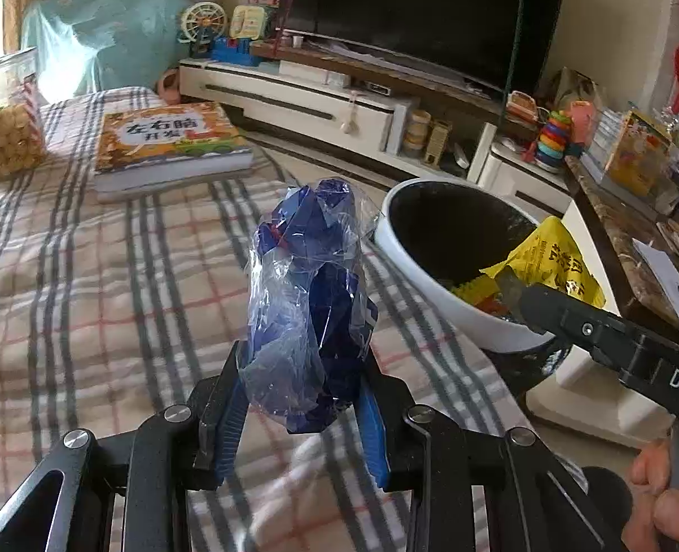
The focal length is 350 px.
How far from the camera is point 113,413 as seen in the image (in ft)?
0.479

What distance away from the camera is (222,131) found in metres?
0.351

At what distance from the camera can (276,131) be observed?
1.499 meters

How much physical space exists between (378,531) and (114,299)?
20.8 cm

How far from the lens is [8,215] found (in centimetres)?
22.1

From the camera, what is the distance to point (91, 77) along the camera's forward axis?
1.092 meters

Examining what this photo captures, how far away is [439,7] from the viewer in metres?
1.033

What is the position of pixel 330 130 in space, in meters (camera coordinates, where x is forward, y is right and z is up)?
(1.383, -0.028, 0.613)

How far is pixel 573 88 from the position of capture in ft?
3.549

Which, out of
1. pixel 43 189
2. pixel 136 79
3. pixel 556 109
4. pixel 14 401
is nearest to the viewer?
pixel 14 401

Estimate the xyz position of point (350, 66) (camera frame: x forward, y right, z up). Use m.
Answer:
(1.209, 0.066, 0.828)

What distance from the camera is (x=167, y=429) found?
0.068 m

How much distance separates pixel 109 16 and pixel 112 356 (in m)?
2.007

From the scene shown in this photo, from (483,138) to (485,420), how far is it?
4.270 ft

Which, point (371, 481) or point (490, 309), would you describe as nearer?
point (371, 481)

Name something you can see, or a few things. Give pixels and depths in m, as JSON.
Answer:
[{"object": "checked cloth", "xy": [32, 296], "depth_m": 0.173}]

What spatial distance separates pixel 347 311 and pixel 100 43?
1.838 metres

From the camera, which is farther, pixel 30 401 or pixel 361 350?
pixel 30 401
